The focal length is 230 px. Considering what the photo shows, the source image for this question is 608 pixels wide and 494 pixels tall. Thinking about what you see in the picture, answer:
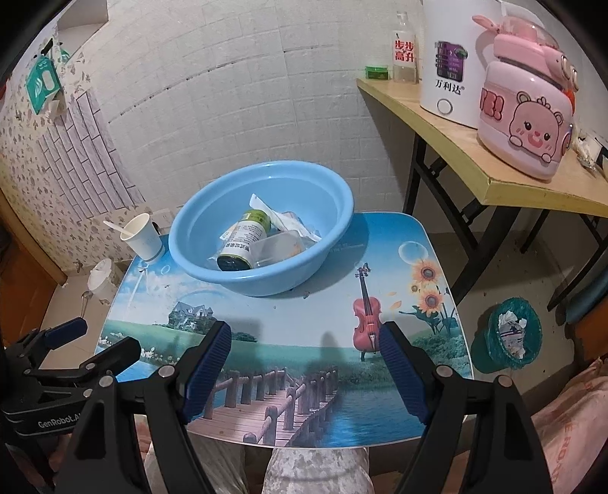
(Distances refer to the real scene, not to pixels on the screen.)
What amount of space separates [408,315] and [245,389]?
21.6cm

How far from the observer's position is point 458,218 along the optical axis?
0.419 meters

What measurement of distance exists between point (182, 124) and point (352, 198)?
662mm

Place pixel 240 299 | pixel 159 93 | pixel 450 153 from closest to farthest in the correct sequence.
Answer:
pixel 450 153 → pixel 240 299 → pixel 159 93

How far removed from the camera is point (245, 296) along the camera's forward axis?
31.7cm

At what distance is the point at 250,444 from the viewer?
187 millimetres

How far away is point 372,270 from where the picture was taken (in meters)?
0.320

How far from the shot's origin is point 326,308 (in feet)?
0.955

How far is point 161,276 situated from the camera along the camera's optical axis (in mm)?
367

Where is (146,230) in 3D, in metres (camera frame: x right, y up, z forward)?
(-0.284, 0.055, 0.345)

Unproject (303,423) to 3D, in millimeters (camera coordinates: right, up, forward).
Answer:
(-2, -170, 201)

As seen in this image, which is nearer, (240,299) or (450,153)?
(450,153)

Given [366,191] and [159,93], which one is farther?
[366,191]

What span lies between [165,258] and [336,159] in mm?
594

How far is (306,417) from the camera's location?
0.671 feet

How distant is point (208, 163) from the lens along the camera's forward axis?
2.335ft

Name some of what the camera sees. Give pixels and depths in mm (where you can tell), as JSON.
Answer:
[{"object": "white paper cup", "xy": [143, 238], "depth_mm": 345}, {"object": "green waste bin", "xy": [510, 339]}, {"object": "small picture-printed table", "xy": [322, 398], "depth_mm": 217}, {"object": "light blue basin", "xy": [198, 228], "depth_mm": 336}, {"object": "glass bottle", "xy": [403, 48]}, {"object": "pink jug", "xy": [528, 110]}]

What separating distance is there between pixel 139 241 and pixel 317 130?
0.578 metres
